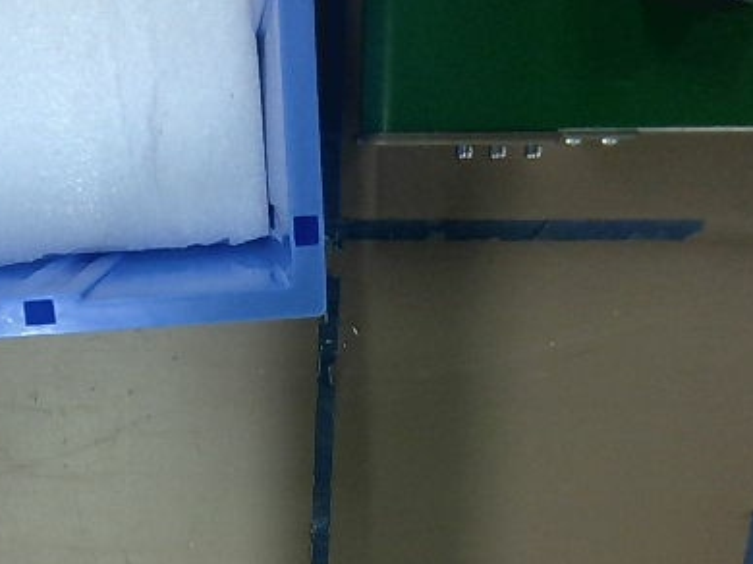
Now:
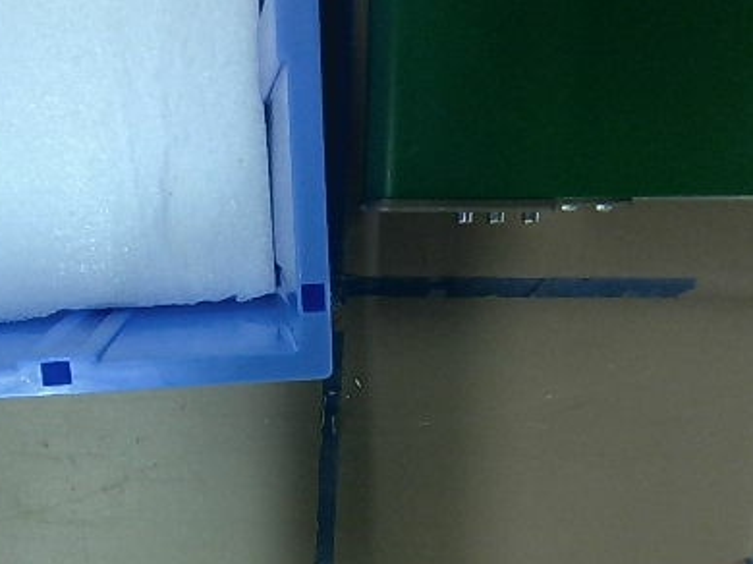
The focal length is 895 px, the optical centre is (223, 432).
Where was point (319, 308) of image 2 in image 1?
[312, 241]
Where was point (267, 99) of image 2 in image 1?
[259, 29]
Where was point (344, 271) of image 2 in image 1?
[341, 214]
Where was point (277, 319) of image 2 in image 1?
[270, 260]
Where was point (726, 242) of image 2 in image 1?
[736, 182]
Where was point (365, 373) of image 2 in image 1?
[362, 321]
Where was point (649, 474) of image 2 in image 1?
[654, 423]
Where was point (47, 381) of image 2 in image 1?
[30, 320]
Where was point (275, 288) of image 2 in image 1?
[269, 230]
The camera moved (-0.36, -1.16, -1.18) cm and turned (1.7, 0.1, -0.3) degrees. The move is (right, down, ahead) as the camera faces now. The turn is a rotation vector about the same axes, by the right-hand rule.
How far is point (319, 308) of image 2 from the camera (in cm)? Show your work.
Match in image 1: (312, 241)
Lens distortion: small
With the camera's turn undone = (312, 241) rotated by (-1.7, -0.1, 0.3) degrees = (311, 269)
Shift in y = 269 - 308 = -39 px
Pixels from centre = 269 - 432 = -163 px
Depth = (focal length · move down - pixels from centre · move ahead) / shift = (895 · (-1.16) - (-163) · (-1.18)) / (-39) = (-1038.2 - 192.34) / (-39) = -1230.54 / (-39) = 31.6 cm
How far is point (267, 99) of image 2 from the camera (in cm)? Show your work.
Match in image 1: (259, 29)
Lens distortion: small
With the camera's turn undone = (259, 29) rotated by (-1.7, -0.1, 0.3) degrees = (259, 61)
Shift in y = 61 - 99 = -38 px
Pixels from centre = 61 - 432 = -371 px
Depth = (focal length · move down - pixels from centre · move ahead) / shift = (895 · (-1.16) - (-371) · (-1.18)) / (-38) = (-1038.2 - 437.78) / (-38) = -1475.98 / (-38) = 38.8 cm
